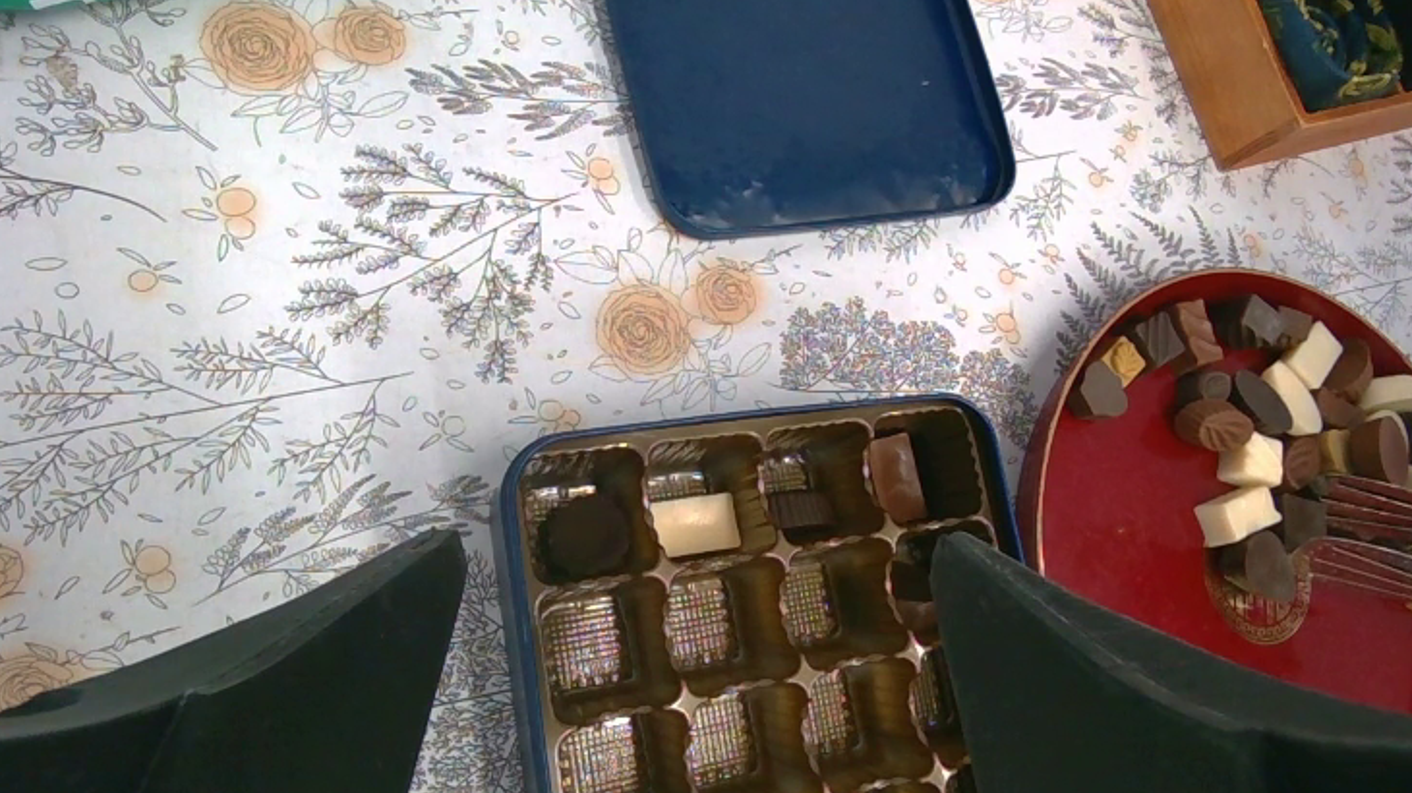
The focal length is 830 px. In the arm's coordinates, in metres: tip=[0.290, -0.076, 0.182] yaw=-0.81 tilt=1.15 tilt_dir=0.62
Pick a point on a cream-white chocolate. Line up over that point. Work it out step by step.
Cream-white chocolate: pixel (1283, 381)
Going straight down, the gripper lands at: (577, 595)
Gap right in the picture ≈ 0.357 m
Gap up in the picture ≈ 0.117 m
Picture right, in the arm's axes = (cos(yaw), sin(yaw)) = (cos(-0.81), sin(-0.81)) = (0.689, -0.724)
Picture up, in the arm's axes = (-sin(yaw), cos(yaw)) = (0.724, 0.689)
Move = gap right × picture right + gap up × picture up = 0.357 × (0.689, -0.724) + 0.117 × (0.724, 0.689) = (0.331, -0.178) m
Goal = tip + move = (0.290, -0.076) + (0.331, -0.178) = (0.621, -0.254) m
Length of the move = √(0.331² + (-0.178)²) = 0.376 m
Lined up to begin with (within 0.02 m)? 0.376 ≥ 0.02, so no
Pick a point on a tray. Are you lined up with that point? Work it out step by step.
Tray: pixel (743, 739)
Going straight down, the gripper lands at: (577, 595)
Gap right in the picture ≈ 0.071 m
Gap up in the picture ≈ -0.051 m
Picture right, in the arm's axes = (cos(yaw), sin(yaw)) = (cos(-0.81), sin(-0.81)) = (0.689, -0.724)
Picture up, in the arm's axes = (-sin(yaw), cos(yaw)) = (0.724, 0.689)
Move = gap right × picture right + gap up × picture up = 0.071 × (0.689, -0.724) + (-0.051) × (0.724, 0.689) = (0.012, -0.087) m
Goal = tip + move = (0.290, -0.076) + (0.012, -0.087) = (0.302, -0.163) m
Length of the move = √(0.012² + (-0.087)²) = 0.088 m
Lined up (within 0.02 m)? 0.088 ≥ 0.02, so no
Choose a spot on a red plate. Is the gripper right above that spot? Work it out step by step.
Red plate: pixel (1118, 480)
Going straight down, the gripper lands at: (577, 595)
Gap right in the picture ≈ 0.259 m
Gap up in the picture ≈ 0.062 m
Picture right, in the arm's axes = (cos(yaw), sin(yaw)) = (cos(-0.81), sin(-0.81)) = (0.689, -0.724)
Picture up, in the arm's axes = (-sin(yaw), cos(yaw)) = (0.724, 0.689)
Move = gap right × picture right + gap up × picture up = 0.259 × (0.689, -0.724) + 0.062 × (0.724, 0.689) = (0.223, -0.145) m
Goal = tip + move = (0.290, -0.076) + (0.223, -0.145) = (0.513, -0.221) m
Length of the move = √(0.223² + (-0.145)²) = 0.266 m
Lined up (within 0.02 m)? 0.266 ≥ 0.02, so no
